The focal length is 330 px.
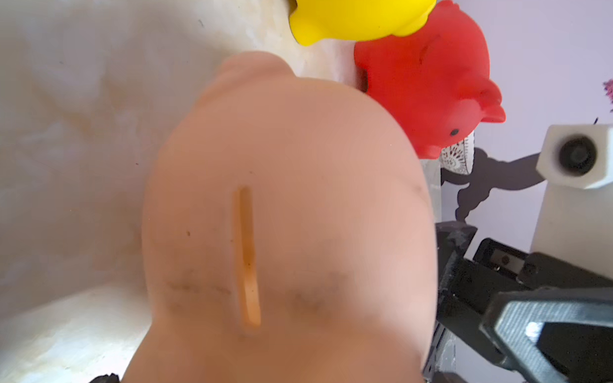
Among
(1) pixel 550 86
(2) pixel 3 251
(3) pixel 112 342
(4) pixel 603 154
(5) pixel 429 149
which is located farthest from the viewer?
(1) pixel 550 86

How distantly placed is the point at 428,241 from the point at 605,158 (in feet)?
0.480

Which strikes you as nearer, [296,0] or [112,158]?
[112,158]

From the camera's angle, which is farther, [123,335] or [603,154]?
[603,154]

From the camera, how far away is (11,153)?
0.308ft

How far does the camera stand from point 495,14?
64.8cm

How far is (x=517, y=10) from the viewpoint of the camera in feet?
2.076

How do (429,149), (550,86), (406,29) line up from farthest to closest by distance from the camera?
(550,86)
(429,149)
(406,29)

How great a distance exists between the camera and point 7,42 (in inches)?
3.72

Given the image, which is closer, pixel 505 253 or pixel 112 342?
pixel 112 342

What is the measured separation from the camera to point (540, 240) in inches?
8.46

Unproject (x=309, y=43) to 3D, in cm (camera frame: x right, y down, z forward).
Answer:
(0.1, -9.8, 24.3)

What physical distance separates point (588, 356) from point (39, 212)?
227 millimetres

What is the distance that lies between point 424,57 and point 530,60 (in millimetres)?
473

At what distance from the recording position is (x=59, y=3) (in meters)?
0.107

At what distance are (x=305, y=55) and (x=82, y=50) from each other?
163 mm

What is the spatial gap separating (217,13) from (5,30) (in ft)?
0.323

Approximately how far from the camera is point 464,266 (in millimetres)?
242

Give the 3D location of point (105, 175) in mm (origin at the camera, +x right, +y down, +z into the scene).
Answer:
(-77, -5, 119)

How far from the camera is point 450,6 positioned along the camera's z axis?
0.300 m

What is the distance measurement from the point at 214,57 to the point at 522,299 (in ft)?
0.556

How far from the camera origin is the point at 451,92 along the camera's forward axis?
0.276m

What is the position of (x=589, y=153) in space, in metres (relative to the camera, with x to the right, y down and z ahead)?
(0.147, -0.018, 0.193)
